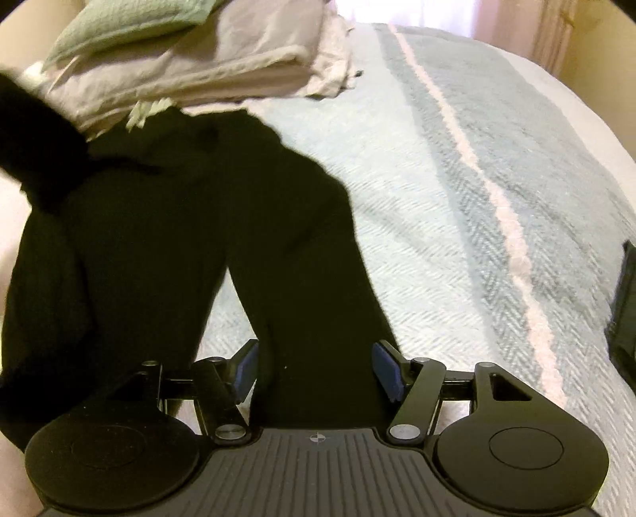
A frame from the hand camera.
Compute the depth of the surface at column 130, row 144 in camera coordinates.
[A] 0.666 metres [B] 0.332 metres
B
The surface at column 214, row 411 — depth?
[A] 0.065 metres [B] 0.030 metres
A
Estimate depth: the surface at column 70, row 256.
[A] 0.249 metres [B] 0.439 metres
A
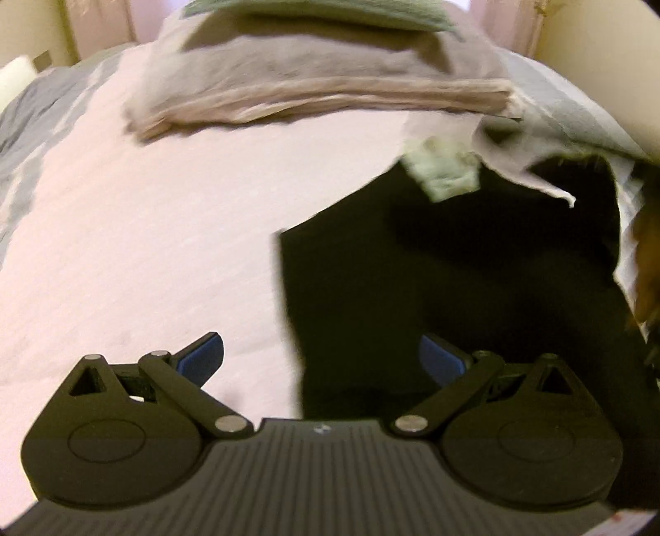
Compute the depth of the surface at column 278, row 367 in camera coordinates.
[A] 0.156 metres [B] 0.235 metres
B
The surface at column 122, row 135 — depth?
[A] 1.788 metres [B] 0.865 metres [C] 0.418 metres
C
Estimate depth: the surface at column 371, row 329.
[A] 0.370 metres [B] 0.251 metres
B
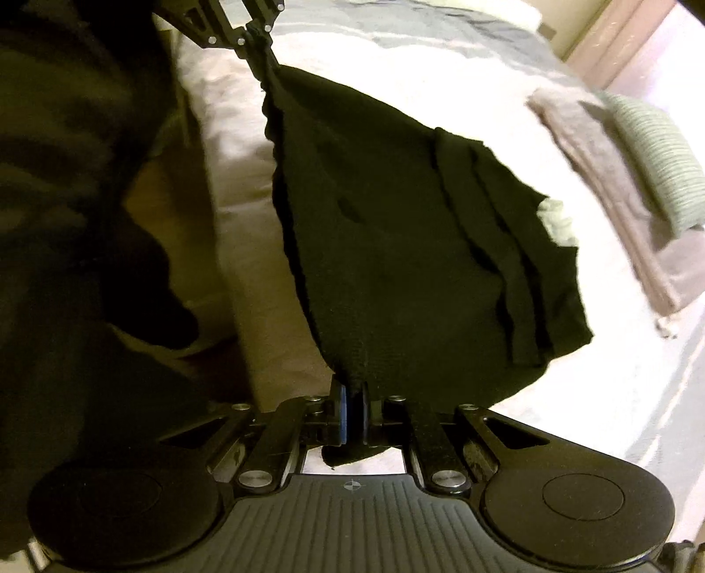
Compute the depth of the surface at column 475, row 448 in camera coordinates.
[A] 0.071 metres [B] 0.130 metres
A
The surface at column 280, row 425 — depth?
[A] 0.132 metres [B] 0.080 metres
B
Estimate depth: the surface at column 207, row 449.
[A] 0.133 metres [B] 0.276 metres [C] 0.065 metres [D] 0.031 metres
C
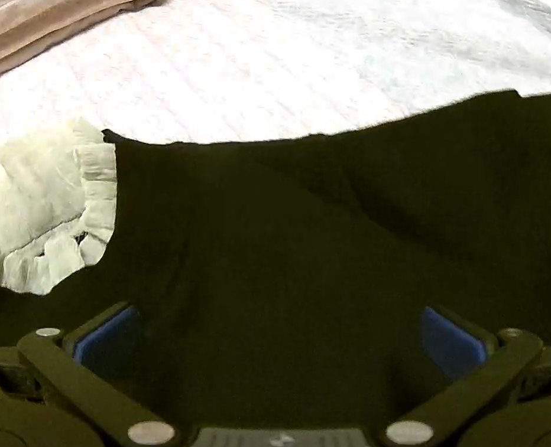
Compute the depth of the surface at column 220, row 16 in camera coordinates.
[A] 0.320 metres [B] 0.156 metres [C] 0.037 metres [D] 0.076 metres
A
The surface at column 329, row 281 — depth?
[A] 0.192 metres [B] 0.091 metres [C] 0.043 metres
A
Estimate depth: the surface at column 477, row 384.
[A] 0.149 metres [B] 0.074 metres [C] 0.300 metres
B
